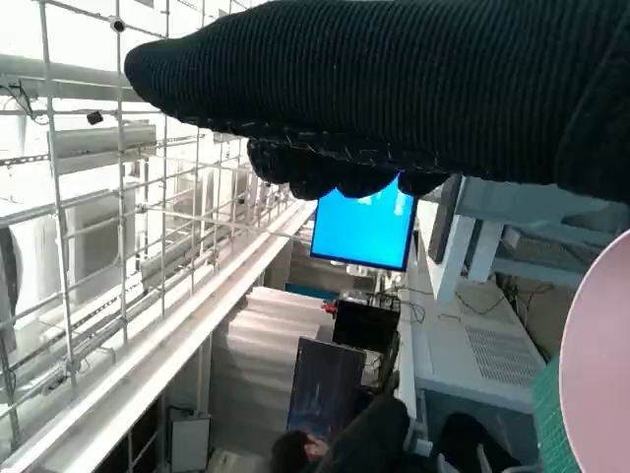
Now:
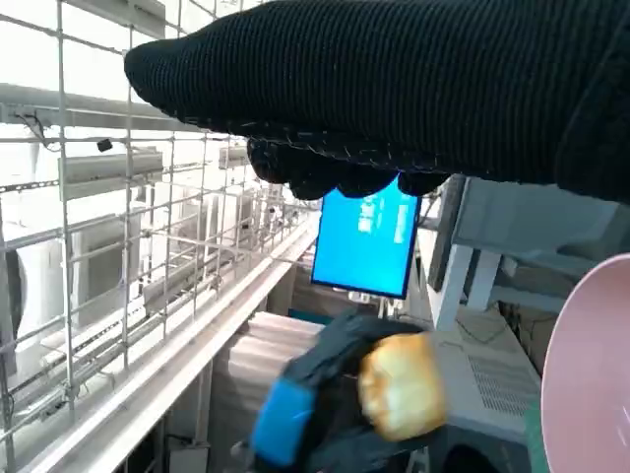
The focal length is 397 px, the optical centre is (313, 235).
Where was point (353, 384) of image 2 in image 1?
moved
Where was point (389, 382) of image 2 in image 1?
moved
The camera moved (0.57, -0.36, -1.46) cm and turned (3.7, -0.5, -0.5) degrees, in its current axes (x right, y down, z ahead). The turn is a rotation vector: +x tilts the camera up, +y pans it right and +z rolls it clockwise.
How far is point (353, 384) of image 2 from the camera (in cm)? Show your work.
In image 1: it moved, so can't triangulate
Estimated depth ≈ 20.4 cm
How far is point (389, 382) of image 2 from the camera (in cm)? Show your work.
In image 1: it moved, so can't triangulate
Estimated depth ≈ 18.4 cm
